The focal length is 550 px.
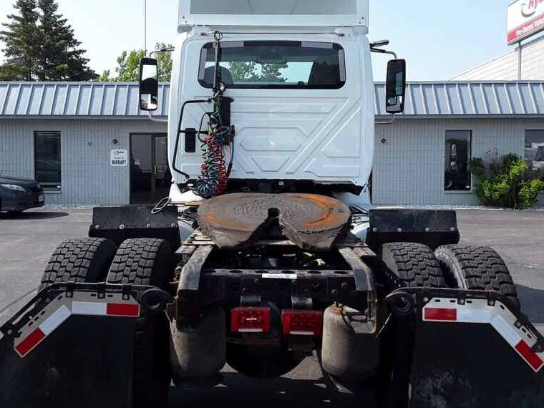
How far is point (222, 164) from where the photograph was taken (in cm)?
436

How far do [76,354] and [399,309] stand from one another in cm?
153

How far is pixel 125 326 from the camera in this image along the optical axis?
2.62 m

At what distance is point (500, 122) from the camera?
1746 cm

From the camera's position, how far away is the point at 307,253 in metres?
3.26

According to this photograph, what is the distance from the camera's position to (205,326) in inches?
108

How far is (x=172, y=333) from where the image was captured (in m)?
2.80

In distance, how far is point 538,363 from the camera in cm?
257

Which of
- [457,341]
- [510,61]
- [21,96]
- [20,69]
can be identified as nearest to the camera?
[457,341]

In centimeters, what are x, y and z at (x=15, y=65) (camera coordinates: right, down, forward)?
(-2118, -1143, 4479)

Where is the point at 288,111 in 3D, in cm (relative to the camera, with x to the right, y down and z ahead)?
(13, -76, 450)

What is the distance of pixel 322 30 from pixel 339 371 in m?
3.04

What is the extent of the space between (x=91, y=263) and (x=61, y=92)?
1547 cm

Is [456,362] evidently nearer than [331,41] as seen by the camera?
Yes

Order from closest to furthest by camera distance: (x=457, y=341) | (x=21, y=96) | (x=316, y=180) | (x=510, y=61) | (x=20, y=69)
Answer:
(x=457, y=341)
(x=316, y=180)
(x=21, y=96)
(x=510, y=61)
(x=20, y=69)

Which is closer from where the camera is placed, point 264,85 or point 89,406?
point 89,406

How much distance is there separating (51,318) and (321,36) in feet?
10.7

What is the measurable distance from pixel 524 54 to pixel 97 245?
2385 cm

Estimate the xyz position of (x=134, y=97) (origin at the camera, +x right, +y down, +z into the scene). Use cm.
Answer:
(-423, -328, 1686)

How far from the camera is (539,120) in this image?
17417 mm

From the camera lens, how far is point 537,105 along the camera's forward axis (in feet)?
55.0

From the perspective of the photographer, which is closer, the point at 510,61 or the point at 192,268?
the point at 192,268

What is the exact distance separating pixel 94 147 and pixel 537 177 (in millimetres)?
13814
